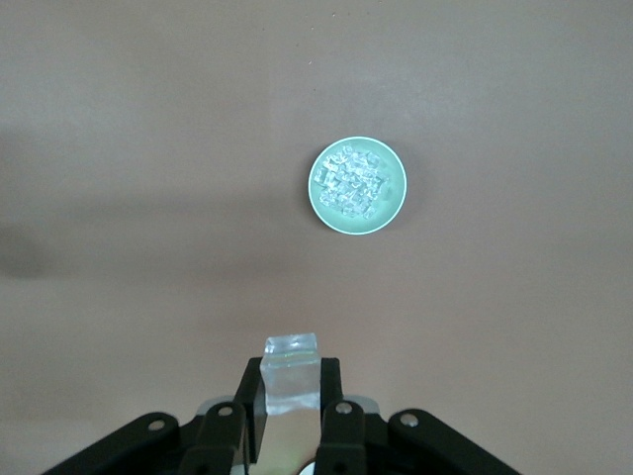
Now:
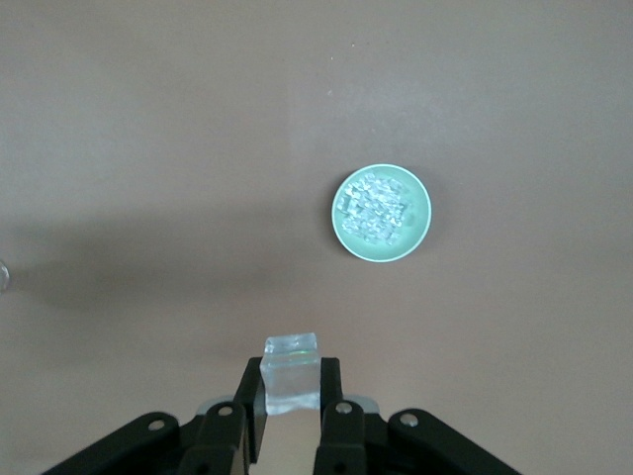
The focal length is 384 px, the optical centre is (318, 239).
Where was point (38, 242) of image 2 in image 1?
[17, 208]
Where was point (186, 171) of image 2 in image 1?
[165, 140]
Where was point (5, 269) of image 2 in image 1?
out of view
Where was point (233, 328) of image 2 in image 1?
[212, 297]
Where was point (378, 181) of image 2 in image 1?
[355, 154]
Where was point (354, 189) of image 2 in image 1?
[331, 162]
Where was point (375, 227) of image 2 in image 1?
[351, 200]
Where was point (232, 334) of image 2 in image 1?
[211, 304]
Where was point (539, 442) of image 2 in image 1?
[508, 415]
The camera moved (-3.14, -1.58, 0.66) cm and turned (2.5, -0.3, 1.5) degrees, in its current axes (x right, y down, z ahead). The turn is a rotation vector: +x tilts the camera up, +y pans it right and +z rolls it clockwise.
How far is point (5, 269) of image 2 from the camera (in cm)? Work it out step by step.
In image 1: out of view, so can't triangulate
Depth by eye ≈ 60.1 cm
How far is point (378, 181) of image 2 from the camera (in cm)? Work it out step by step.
In image 1: (355, 154)
Lens distortion: small
Corrected for the turn = (355, 154) rotated by (-2.5, 0.3, -1.5) degrees = (355, 170)
Parallax in x = 355 − 378 = -23 px
Pixels from centre = 355 − 318 = 37 px
Depth = (focal length × move right − pixels from centre × move ahead) / parallax = (384 × (-3.14) − 37 × 0.66) / (-23) = (-1205.76 − 24.42) / (-23) = -1230.18 / (-23) = 53.5 cm
